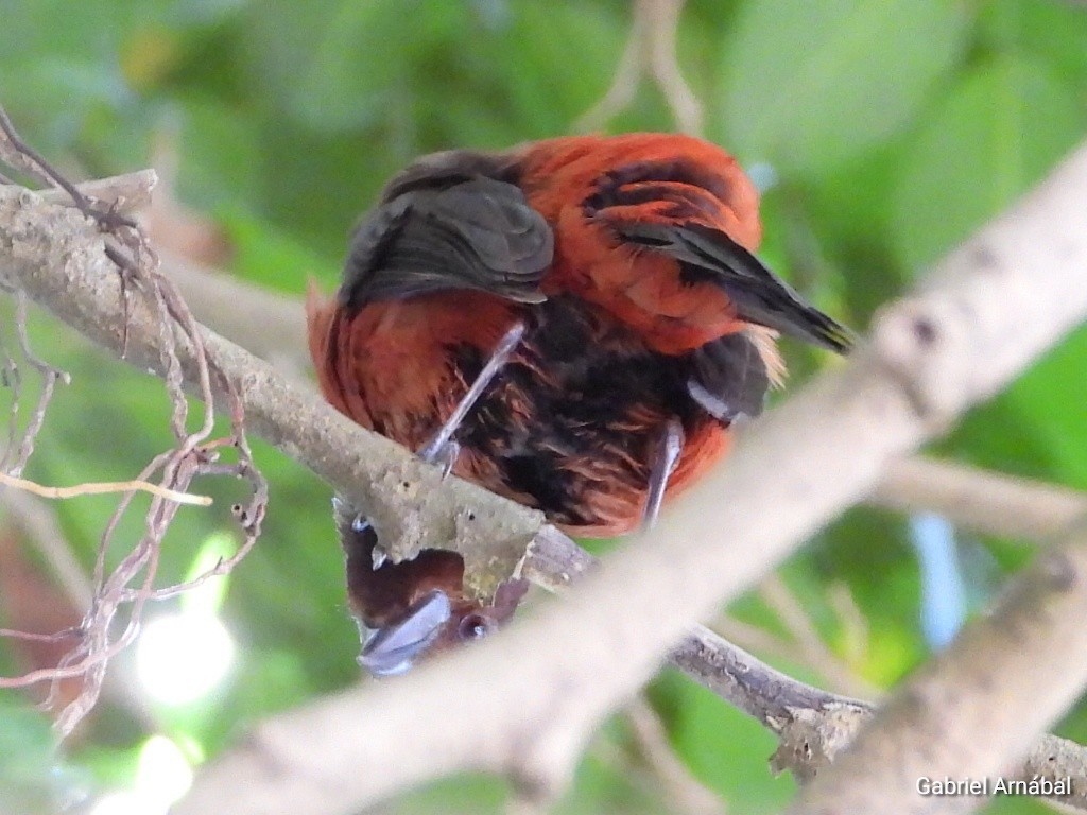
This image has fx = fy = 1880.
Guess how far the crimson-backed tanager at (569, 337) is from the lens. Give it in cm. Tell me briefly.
About 27.3 centimeters.
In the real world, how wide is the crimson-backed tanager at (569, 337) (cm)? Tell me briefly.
Something like 6.3 centimeters.
